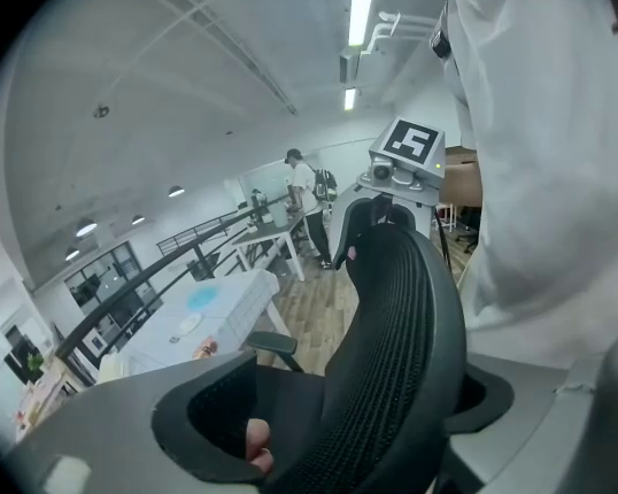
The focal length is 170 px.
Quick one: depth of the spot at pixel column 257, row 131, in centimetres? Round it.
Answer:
511 cm
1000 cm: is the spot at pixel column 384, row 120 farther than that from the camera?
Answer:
no
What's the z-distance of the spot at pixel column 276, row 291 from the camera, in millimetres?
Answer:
1240 mm
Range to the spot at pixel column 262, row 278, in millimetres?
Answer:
1133 mm
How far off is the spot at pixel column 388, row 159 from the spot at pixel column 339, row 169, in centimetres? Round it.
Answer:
581 cm
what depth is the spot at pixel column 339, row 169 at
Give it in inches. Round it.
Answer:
212 in
